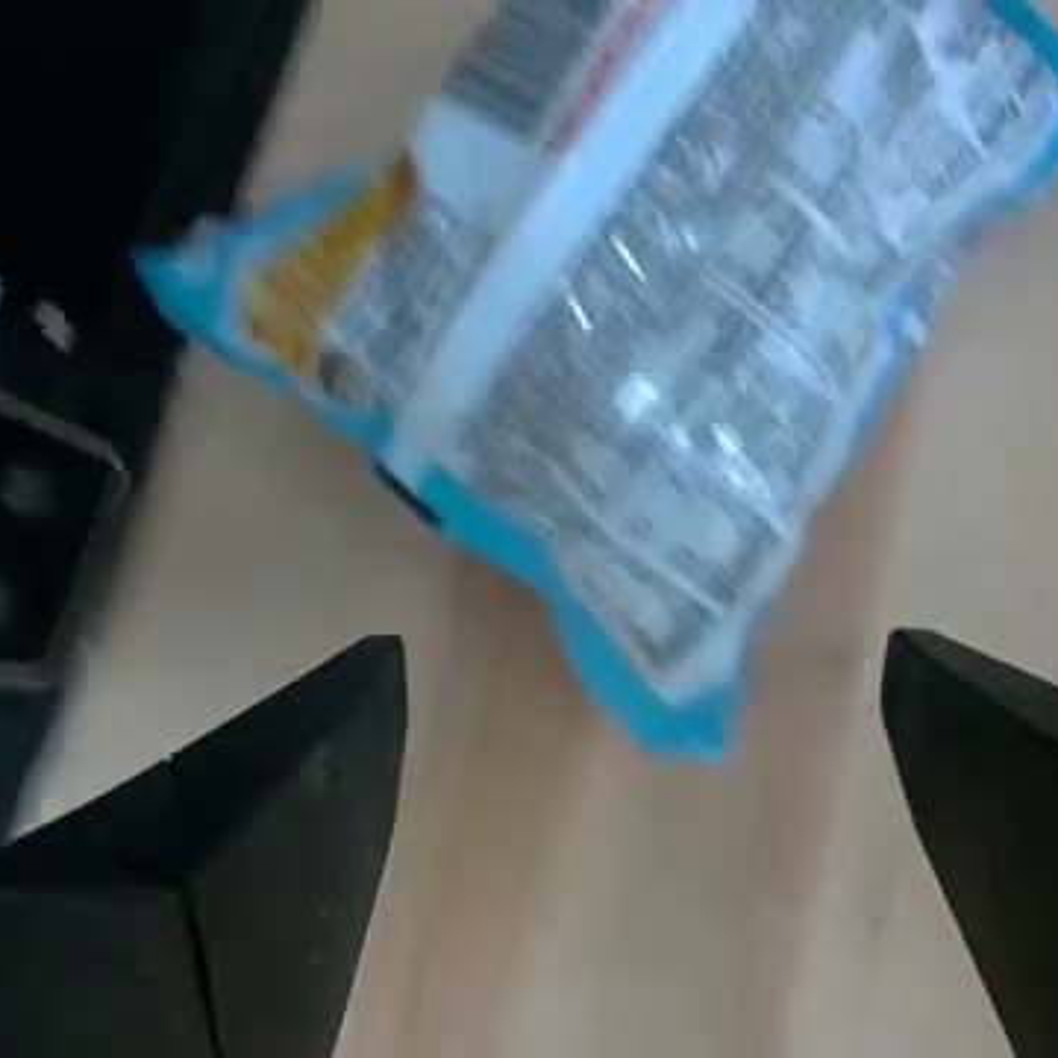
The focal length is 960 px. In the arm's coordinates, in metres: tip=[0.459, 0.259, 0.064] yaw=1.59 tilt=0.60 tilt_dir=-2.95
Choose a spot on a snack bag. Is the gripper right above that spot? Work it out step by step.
Snack bag: at (592, 310)
Spot straight below the gripper: (676, 700)
Gap right in the image ≈ -0.010 m
Gap up in the image ≈ 0.050 m
Image right, in the arm's axes = (cos(yaw), sin(yaw)) = (cos(1.59), sin(1.59)) = (-0.019, 1.000)
Image up, in the arm's axes = (-sin(yaw), cos(yaw)) = (-1.000, -0.019)
Move = gap right × image right + gap up × image up = -0.010 × (-0.019, 1.000) + 0.050 × (-1.000, -0.019) = (-0.050, -0.011) m
Target = tip + move = (0.459, 0.259) + (-0.050, -0.011) = (0.409, 0.248) m
Distance to move = √((-0.050)² + (-0.011)²) = 0.051 m
Lined up (within 0.02 m)? 0.051 ≥ 0.02, so no
